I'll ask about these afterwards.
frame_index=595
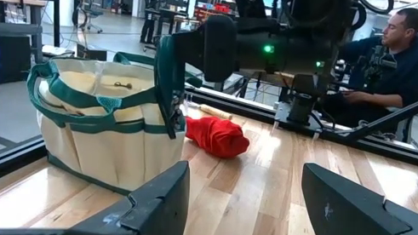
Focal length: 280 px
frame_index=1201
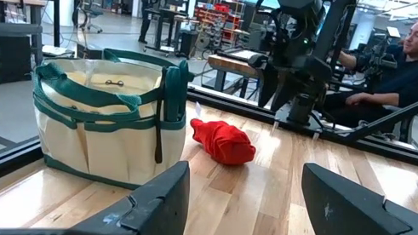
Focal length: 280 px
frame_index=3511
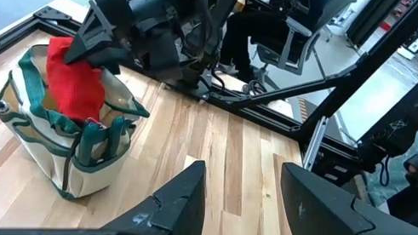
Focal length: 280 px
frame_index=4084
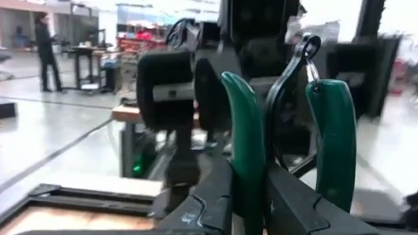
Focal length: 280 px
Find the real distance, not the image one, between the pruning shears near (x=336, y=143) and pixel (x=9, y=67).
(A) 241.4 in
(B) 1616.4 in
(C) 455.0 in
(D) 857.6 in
A
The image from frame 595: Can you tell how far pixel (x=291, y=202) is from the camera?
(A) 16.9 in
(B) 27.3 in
A
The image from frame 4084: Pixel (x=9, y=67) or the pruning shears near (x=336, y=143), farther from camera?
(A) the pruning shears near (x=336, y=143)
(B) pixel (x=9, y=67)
B
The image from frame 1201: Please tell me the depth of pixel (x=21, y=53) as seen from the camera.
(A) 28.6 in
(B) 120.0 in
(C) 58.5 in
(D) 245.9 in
B
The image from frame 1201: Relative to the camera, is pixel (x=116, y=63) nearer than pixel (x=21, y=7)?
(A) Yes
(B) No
A
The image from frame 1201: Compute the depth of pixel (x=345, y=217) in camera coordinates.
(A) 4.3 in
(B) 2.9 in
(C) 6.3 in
B
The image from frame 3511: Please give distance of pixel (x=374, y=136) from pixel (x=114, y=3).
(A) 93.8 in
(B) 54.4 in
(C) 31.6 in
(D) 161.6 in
C
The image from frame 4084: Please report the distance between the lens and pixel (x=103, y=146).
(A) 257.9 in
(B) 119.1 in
B
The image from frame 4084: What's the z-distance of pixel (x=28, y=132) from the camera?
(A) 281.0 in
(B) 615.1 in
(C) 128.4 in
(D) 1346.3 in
C
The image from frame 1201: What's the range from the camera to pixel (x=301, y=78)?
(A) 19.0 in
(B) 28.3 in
A
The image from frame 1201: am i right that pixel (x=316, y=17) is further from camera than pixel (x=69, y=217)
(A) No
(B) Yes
B
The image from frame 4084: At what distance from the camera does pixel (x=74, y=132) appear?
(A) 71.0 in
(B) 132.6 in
B
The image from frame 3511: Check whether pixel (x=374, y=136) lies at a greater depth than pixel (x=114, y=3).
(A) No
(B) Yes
B
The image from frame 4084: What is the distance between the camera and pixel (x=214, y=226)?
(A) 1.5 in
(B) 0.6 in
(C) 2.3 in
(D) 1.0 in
C
